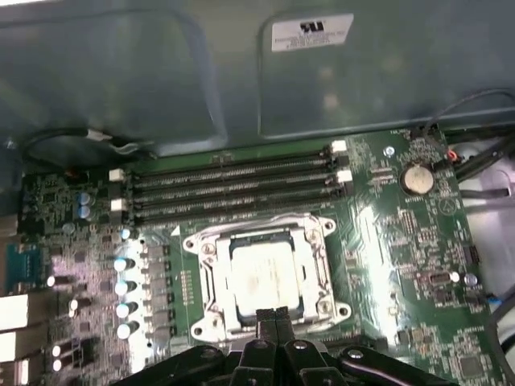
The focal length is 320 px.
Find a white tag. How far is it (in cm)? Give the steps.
Location: (301, 34)
Edge pixels: (272, 37), (349, 28)
Span in the image = sqrt((349 - 272)**2 + (37 - 28)**2) = 78 px
Actual span ~ 3.0 cm
Depth = focal length * actual span / span in the image = 320 * 3.0 / 78 = 12.3 cm
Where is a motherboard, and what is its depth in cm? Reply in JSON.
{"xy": [153, 259], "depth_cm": 21.0}
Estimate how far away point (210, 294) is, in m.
0.204
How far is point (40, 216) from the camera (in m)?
0.217
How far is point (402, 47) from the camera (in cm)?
13.7
